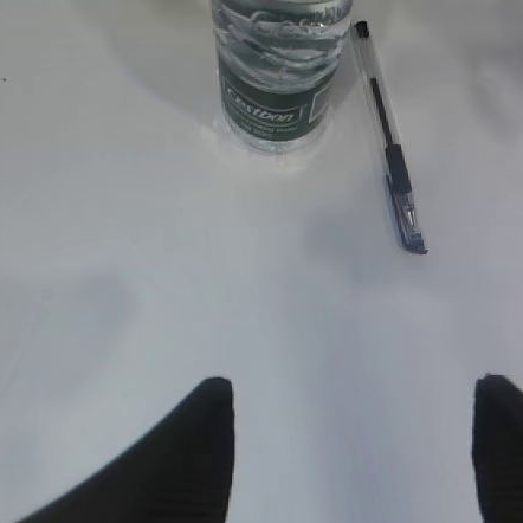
**Question:** The bottle located at [279, 46]: nearer than 0.095 meters to the end effector's fingertips? Return JSON.
**Answer:** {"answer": false}

**Question:** What distance along the pointing axis separates the jaws from the pen located at [398, 180], in m? Return JSON.
**Answer:** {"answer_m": 0.239}

**Question:** How far does the pen located at [398, 180] sit to either side of the jaws, in m? Return JSON. Count left as positive.
**Answer:** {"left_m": -0.028}

